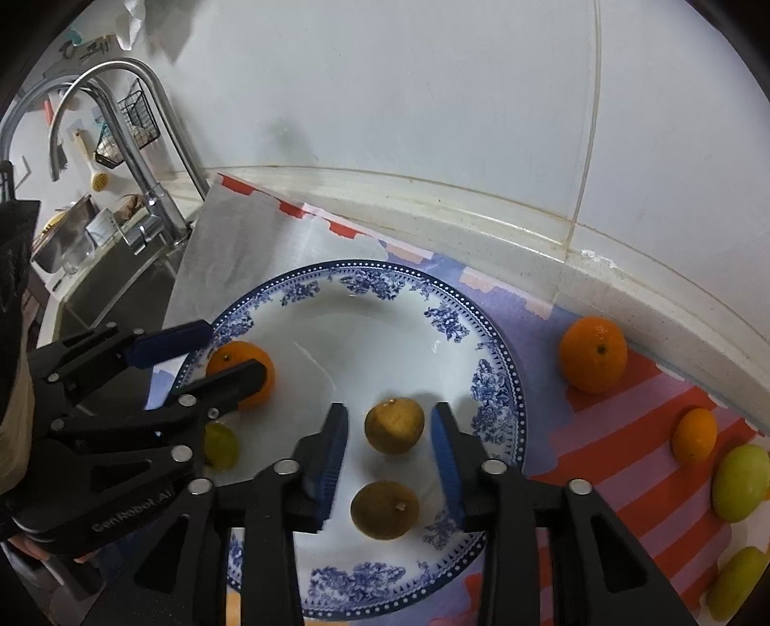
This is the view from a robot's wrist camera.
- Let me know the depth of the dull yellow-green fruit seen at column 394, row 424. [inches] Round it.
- 4 in
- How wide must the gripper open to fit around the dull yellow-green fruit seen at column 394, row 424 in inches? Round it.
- 1 in
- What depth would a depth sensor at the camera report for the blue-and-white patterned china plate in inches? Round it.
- 7 in
